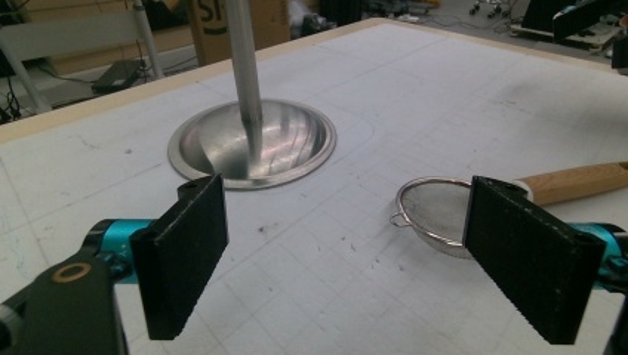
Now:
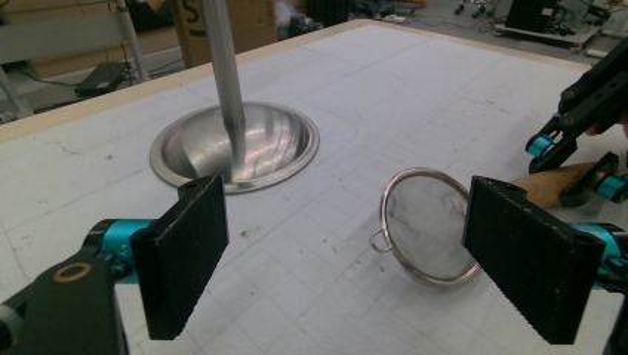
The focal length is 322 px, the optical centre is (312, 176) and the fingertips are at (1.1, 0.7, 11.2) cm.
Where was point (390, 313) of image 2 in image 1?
[411, 312]
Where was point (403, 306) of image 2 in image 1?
[424, 307]
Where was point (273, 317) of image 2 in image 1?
[291, 313]
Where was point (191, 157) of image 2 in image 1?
[208, 153]
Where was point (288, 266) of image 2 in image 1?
[306, 263]
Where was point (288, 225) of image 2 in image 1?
[305, 222]
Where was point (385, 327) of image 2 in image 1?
[406, 327]
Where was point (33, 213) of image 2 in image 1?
[56, 205]
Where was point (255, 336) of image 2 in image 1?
[274, 332]
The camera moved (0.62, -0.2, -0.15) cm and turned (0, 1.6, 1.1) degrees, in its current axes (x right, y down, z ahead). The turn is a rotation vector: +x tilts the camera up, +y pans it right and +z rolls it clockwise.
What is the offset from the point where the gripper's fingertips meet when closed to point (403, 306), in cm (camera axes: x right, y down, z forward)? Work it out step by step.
Match in image 1: (424, 307)
Lens distortion: small
Corrected for the turn = (424, 307) rotated by (0, -1.6, -1.1) degrees = (416, 304)
Shift in x = 416 - 403 = 13 px
Pixels from centre = 416 - 312 = 104 px
Depth = (focal length * move right - pixels from centre * move ahead) / shift = (322 * 0.62 - 104 * (-0.15)) / 13 = (199.64 - (-15.6)) / 13 = 215.24 / 13 = 16.6 cm
Right of the camera = (x - centre x) * depth / focal length = (403 - 312) * 16.6 / 322 = 4.7 cm
Down from the camera = (y - centre y) * depth / focal length = (306 - 176) * 16.6 / 322 = 6.7 cm
Offset = (right, down, depth) - fingertips = (4.7, 6.7, 16.6) - (1.1, 0.7, 11.2) = (3.6, 6.0, 5.4) cm
Would the fingertips close on that exact spot? no
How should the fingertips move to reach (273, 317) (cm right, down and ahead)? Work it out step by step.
Match in image 1: (291, 313)
Lens distortion: small
Corrected for the turn = (291, 313) rotated by (0, -1.6, -1.1) degrees = (285, 314)
Shift in x = 285 - 273 = 12 px
Pixels from centre = 285 - 312 = -27 px
Depth = (focal length * move right - pixels from centre * move ahead) / shift = (322 * 0.62 - (-27) * (-0.15)) / 12 = (199.64 - 4.05) / 12 = 195.59 / 12 = 16.3 cm
Right of the camera = (x - centre x) * depth / focal length = (273 - 312) * 16.3 / 322 = -2.0 cm
Down from the camera = (y - centre y) * depth / focal length = (317 - 176) * 16.3 / 322 = 7.1 cm
Offset = (right, down, depth) - fingertips = (-2.0, 7.1, 16.3) - (1.1, 0.7, 11.2) = (-3.1, 6.4, 5.1) cm
Would the fingertips close on that exact spot? no
